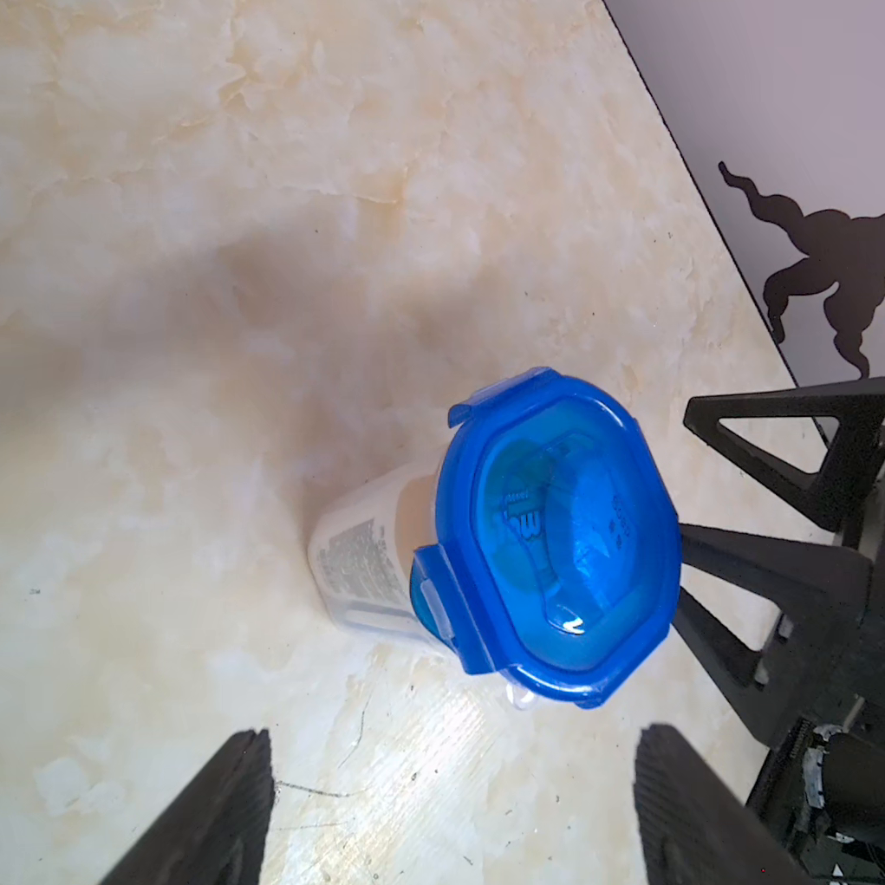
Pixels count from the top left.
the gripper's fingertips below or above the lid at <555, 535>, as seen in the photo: Below.
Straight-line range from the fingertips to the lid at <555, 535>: 0.079 m.
